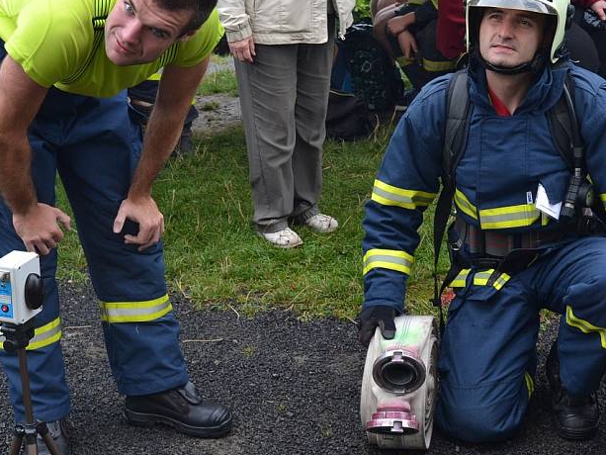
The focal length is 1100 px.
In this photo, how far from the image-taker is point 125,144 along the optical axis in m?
3.86

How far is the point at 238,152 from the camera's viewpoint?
7.77 meters

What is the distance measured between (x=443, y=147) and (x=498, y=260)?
46cm

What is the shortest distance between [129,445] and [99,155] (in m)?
1.05

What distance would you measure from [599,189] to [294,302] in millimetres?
1870

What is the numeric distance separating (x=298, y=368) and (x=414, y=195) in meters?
1.00

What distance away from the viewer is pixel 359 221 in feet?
20.5

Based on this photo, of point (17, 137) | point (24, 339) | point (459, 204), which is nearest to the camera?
point (24, 339)

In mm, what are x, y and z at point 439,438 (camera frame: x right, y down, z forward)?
(487, 753, 3911)

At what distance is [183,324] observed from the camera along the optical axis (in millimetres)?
5064

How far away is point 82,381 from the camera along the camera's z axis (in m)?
4.52

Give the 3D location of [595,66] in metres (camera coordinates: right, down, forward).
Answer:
(1.52, -0.83, 5.67)

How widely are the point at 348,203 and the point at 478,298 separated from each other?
2.68 m

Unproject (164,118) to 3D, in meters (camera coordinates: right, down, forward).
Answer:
(-0.48, -0.38, 3.78)

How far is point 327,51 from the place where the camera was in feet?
19.4

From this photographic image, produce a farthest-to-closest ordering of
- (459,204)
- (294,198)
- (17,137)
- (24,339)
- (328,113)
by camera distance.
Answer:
(328,113)
(294,198)
(459,204)
(17,137)
(24,339)

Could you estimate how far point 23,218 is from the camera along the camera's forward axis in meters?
3.59

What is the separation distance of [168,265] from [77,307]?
1.86 feet

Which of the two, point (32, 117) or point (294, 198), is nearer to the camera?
point (32, 117)

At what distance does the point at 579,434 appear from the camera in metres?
3.82

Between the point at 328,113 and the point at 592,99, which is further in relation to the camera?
the point at 328,113

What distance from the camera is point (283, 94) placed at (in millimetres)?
5725

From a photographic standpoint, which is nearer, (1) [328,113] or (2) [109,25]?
(2) [109,25]
